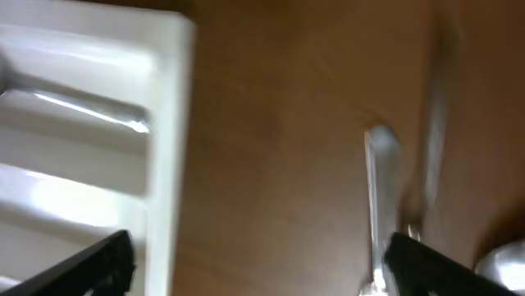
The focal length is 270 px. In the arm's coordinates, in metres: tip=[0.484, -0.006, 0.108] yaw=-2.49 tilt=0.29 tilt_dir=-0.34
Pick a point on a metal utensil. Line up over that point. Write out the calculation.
Metal utensil: at (381, 144)
Going straight down, the gripper lands at: (284, 164)
Gap right in the image ≈ 0.070 m
Gap up in the image ≈ 0.019 m
Image right, in the arm's axes = (cos(yaw), sin(yaw)) = (cos(-2.49), sin(-2.49)) = (-0.795, -0.606)
Image up, in the arm's axes = (-sin(yaw), cos(yaw)) = (0.606, -0.795)
Move = gap right × image right + gap up × image up = 0.070 × (-0.795, -0.606) + 0.019 × (0.606, -0.795) = (-0.044, -0.058) m
Goal = tip + move = (0.484, -0.006) + (-0.044, -0.058) = (0.440, -0.064) m
Length of the move = √((-0.044)² + (-0.058)²) = 0.073 m
Lined up before the move (within 0.02 m)? 0.073 ≥ 0.02, so no
